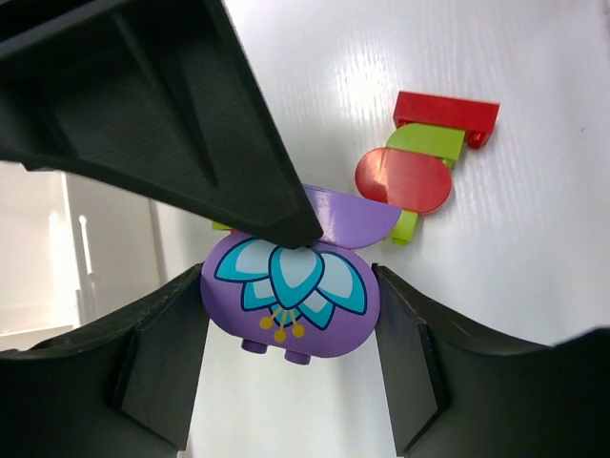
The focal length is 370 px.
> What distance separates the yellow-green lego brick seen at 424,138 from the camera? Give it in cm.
24.4cm
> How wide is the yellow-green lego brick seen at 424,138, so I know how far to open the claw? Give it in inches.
0.7in
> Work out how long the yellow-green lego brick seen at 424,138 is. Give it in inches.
1.7in
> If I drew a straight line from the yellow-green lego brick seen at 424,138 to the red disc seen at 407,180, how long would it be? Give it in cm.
2.9cm
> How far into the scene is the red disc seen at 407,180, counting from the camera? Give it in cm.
24.5cm
